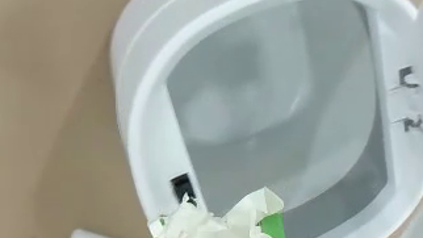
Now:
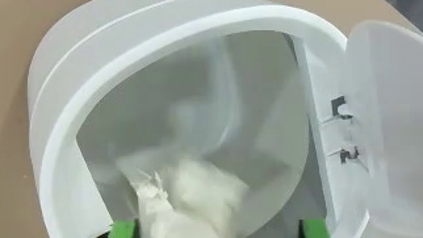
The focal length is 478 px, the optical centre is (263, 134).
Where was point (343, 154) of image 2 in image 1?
[407, 122]
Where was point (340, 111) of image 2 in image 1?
[407, 80]
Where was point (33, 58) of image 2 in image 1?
[117, 21]
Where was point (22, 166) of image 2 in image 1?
[99, 122]
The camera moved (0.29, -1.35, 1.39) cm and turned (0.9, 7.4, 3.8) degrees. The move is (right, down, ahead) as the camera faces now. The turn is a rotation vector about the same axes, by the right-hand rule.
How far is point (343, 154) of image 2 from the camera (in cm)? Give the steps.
In image 1: (407, 122)
Lens distortion: too large to triangulate
Depth ≈ 19.8 cm
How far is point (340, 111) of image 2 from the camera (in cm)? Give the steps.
In image 1: (407, 80)
Lens distortion: too large to triangulate
Depth ≈ 18.6 cm
